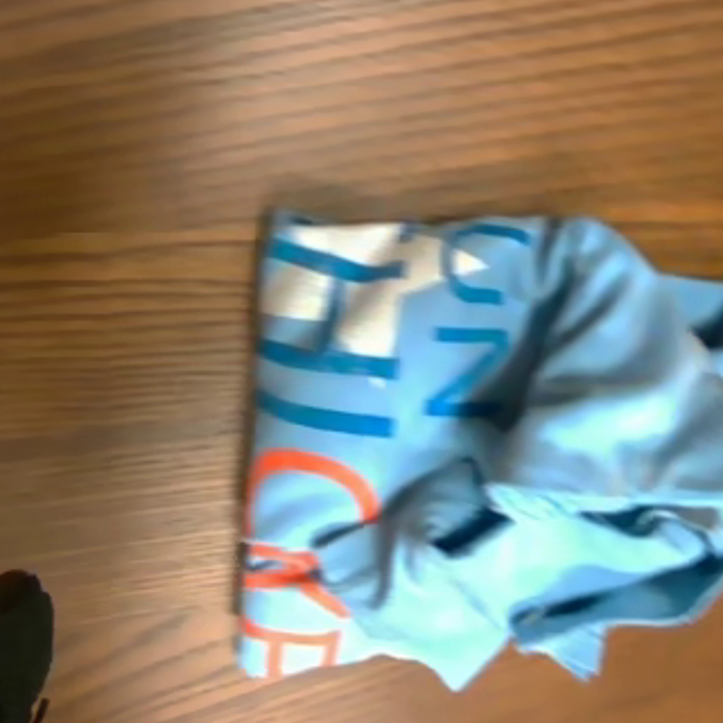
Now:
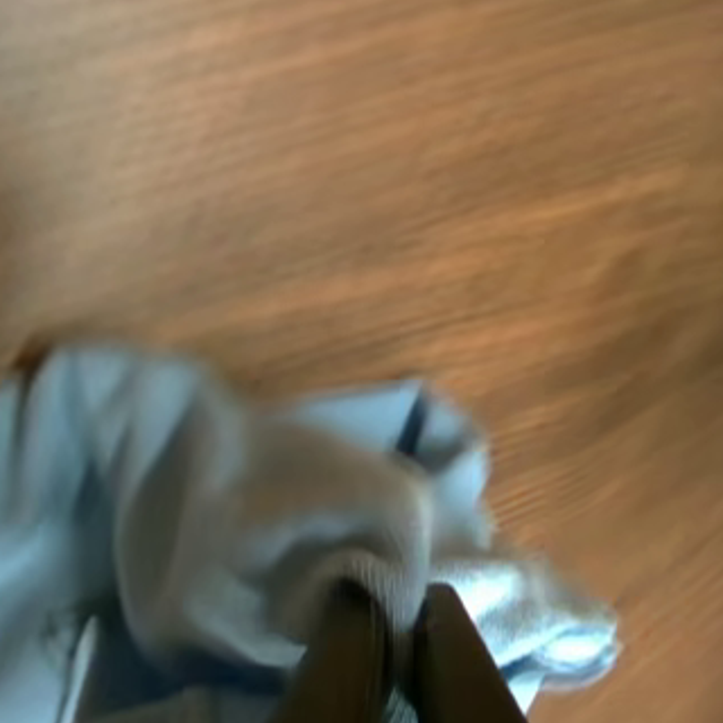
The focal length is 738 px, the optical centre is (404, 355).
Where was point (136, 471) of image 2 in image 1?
[597, 277]
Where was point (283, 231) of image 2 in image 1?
[682, 168]
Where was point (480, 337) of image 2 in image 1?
out of view
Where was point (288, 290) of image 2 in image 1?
[674, 205]
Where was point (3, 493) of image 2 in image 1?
[537, 269]
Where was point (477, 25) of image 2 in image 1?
out of view
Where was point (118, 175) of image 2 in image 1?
[608, 116]
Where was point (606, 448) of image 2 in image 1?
out of view
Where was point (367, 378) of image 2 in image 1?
[702, 274]
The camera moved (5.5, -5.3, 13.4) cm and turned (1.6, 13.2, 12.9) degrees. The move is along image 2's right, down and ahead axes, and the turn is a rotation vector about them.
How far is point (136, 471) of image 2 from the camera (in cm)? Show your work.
Match in image 1: (597, 277)
Lens distortion: small
Corrected for the turn = (597, 277) rotated by (-1.6, -13.2, -12.9) degrees = (405, 279)
Parallax in x = 405 - 136 = 269 px
Pixels from centre = 405 - 404 = 1 px
Depth = (focal length * move right - pixels from centre * move ahead) / parallax = (738 * 5.5 - 1 * 13.4) / 269 = (4059 - 13.4) / 269 = 4045.6 / 269 = 15.0 cm
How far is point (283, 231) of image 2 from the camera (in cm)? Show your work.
Match in image 1: (682, 168)
Lens distortion: small
Corrected for the turn = (682, 168) rotated by (-1.6, -13.2, -12.9) degrees = (458, 163)
Parallax in x = 458 - 283 = 175 px
Pixels from centre = 458 - 404 = 54 px
Depth = (focal length * move right - pixels from centre * move ahead) / parallax = (738 * 5.5 - 54 * 13.4) / 175 = (4059 - 723.6) / 175 = 3335.4 / 175 = 19.1 cm
